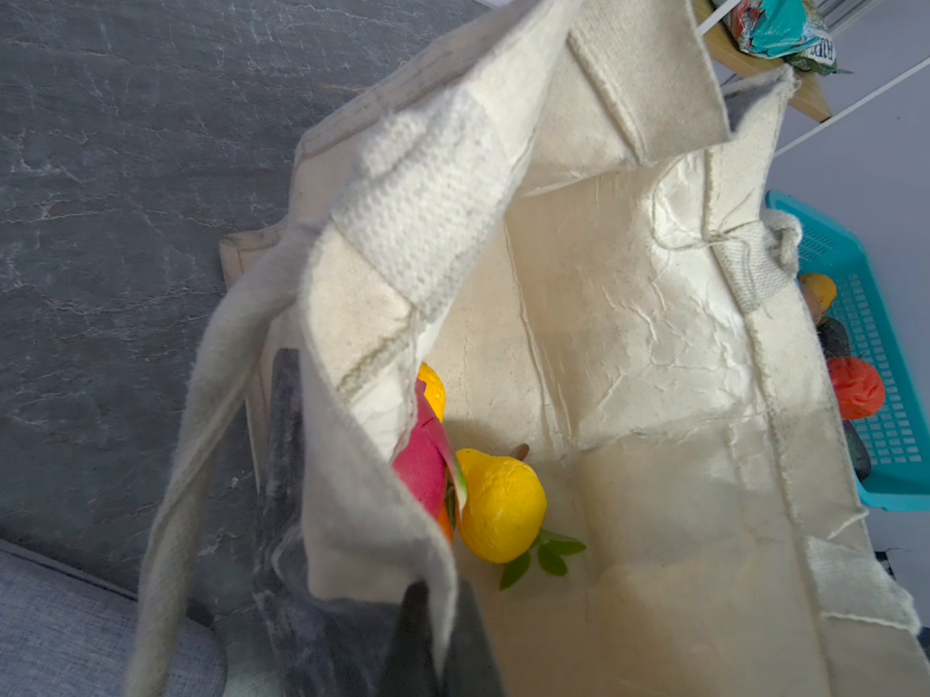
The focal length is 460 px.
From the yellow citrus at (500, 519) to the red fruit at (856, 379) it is 54.9 centimeters.
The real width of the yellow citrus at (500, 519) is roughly 5.2 centimeters.
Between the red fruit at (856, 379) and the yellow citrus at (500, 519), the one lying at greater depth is the red fruit.
